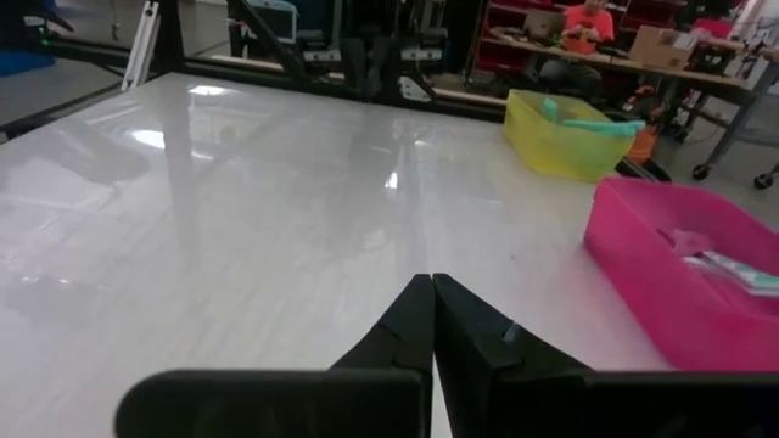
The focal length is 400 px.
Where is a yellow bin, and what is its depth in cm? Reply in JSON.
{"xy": [564, 151], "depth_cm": 50.3}
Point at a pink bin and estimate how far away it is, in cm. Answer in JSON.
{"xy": [710, 324], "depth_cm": 24.4}
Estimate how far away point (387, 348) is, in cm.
6.4
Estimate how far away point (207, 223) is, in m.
0.327
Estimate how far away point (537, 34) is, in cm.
304.4
